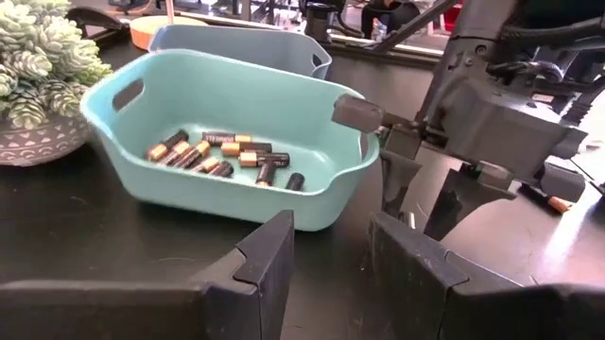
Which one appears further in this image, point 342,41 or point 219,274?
point 342,41

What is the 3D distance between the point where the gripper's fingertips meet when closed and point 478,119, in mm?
120

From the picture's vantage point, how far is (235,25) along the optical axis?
0.757 metres

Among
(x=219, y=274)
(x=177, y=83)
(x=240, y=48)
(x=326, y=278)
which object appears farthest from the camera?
(x=240, y=48)

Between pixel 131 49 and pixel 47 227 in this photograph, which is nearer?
pixel 47 227

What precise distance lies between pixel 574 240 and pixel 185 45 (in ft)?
1.789

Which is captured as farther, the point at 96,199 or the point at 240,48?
the point at 240,48

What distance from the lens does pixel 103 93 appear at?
9.75 inches

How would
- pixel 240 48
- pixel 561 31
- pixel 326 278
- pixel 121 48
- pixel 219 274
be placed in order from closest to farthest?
pixel 219 274, pixel 561 31, pixel 326 278, pixel 240 48, pixel 121 48

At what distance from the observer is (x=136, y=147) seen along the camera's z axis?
301 mm

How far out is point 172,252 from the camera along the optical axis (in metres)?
0.252

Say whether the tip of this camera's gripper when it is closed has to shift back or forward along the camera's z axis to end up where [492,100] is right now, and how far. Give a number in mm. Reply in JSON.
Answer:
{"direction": "forward", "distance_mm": 60}

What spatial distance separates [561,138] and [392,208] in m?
0.118

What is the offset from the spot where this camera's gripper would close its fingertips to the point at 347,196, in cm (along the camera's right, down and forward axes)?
(2.5, 0.0, 14.4)

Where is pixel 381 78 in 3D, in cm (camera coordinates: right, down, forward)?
(14.2, -17.8, 57.1)

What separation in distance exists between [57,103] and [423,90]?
52.5 cm

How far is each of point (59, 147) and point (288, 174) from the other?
0.237 meters

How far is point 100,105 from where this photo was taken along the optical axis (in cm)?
24.6

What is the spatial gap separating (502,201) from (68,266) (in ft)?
1.336

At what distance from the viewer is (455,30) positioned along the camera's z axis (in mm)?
210

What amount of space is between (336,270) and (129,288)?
0.747 ft

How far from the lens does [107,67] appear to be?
315mm

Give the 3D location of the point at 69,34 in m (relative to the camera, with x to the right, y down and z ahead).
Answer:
(-0.207, -0.123, 0.266)

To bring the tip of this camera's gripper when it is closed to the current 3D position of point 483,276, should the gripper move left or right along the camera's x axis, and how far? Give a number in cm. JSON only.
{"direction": "right", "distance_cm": 2.6}

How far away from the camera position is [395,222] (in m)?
0.093

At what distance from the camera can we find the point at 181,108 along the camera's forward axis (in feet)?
1.139

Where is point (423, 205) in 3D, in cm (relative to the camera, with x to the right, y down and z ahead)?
(11.8, 3.1, 30.6)
